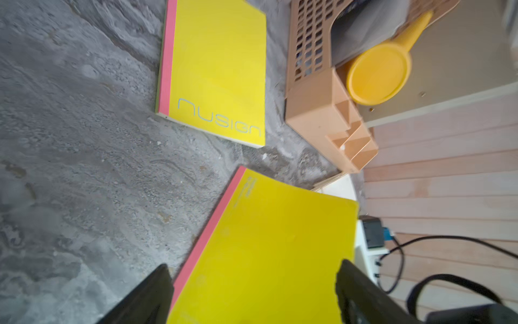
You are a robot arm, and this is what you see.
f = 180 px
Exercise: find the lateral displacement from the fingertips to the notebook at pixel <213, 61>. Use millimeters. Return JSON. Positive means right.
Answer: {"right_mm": -50}
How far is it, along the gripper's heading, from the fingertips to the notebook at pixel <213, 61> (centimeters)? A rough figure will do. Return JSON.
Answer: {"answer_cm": 19}
